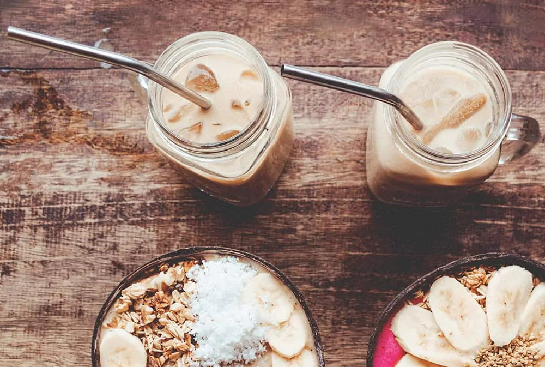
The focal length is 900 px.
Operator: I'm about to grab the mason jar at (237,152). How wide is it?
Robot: 8.9 cm
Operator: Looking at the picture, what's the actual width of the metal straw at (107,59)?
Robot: 0.7 cm
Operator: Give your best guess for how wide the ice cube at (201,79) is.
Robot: 2.1 cm
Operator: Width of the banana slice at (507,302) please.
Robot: 2.5 cm
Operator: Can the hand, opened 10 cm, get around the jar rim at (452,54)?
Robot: Yes
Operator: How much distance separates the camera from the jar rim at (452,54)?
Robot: 56.0 cm
